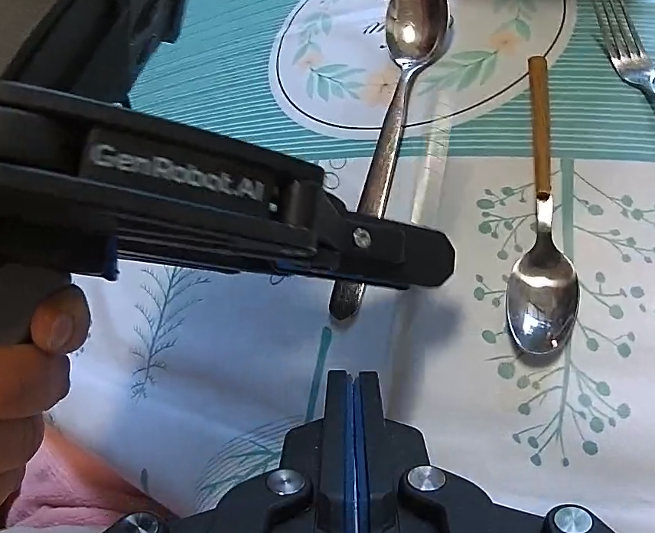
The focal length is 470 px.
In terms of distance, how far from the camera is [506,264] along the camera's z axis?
0.178 m

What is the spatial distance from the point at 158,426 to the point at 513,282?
191 millimetres

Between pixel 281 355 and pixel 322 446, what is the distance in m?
0.114

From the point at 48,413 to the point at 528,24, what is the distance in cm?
39.6

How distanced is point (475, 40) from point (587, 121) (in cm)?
8.2

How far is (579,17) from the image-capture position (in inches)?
7.93

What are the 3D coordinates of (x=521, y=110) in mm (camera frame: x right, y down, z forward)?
(90, -74, 199)

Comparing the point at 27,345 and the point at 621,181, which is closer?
the point at 27,345

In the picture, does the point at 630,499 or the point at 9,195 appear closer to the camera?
the point at 9,195

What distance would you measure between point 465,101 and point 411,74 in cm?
3.8

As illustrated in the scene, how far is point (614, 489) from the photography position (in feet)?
0.419

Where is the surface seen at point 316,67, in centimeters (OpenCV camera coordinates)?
(-0.8, -12.5, 27.6)

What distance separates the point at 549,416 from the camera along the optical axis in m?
0.150

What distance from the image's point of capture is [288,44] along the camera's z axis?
11.81 inches

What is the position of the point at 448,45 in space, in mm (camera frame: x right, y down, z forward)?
(66, -122, 233)

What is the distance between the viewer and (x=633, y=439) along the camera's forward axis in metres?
0.131

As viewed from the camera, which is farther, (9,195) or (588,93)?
(588,93)

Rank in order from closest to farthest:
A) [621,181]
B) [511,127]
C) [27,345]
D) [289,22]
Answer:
1. [27,345]
2. [621,181]
3. [511,127]
4. [289,22]

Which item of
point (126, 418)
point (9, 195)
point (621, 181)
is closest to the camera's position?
point (9, 195)

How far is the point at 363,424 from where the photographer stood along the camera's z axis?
106 millimetres

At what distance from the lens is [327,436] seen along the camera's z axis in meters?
0.101

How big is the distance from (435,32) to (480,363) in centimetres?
16.9

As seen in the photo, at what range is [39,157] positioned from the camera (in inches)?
2.61
